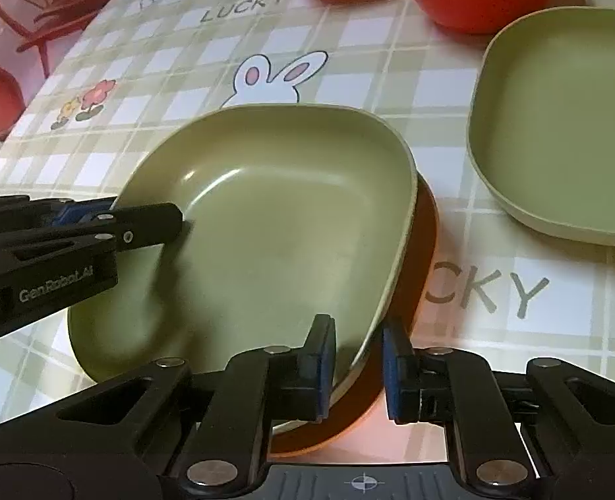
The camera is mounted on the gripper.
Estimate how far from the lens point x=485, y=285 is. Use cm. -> Approximately 21.2 centimeters
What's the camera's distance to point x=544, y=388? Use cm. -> Approximately 7.5 centimeters
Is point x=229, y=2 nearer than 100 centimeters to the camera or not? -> Yes
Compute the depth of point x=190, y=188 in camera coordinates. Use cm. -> Approximately 22.7 centimeters
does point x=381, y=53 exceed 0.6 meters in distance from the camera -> No
